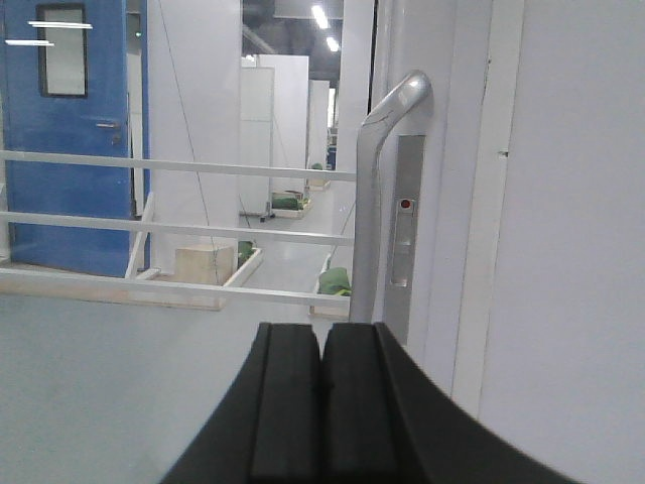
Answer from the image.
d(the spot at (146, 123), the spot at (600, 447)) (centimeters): 58.5
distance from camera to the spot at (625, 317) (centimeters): 50.2
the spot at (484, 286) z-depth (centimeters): 50.7
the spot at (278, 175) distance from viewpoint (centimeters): 51.9
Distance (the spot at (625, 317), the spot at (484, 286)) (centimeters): 14.1
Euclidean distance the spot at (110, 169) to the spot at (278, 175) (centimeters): 18.3
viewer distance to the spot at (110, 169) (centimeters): 53.8
